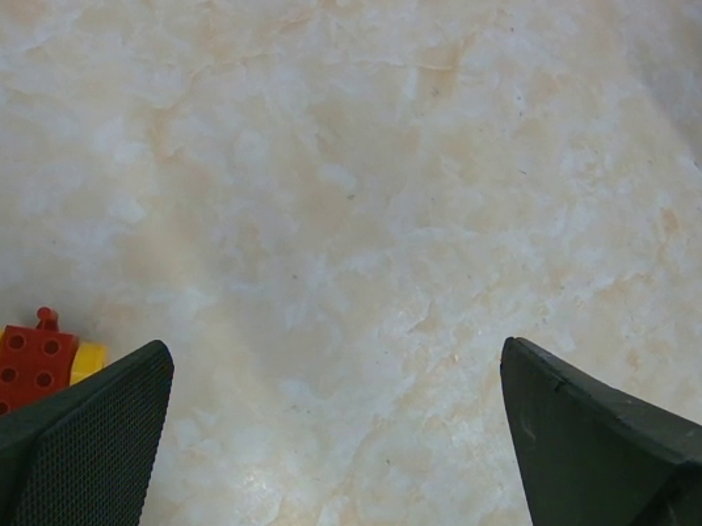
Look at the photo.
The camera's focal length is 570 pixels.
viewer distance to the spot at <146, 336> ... 12.3 inches
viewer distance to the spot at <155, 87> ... 13.5 inches
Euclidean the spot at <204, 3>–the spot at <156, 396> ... 12.1 inches
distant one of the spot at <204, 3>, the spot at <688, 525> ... The spot at <204, 3>
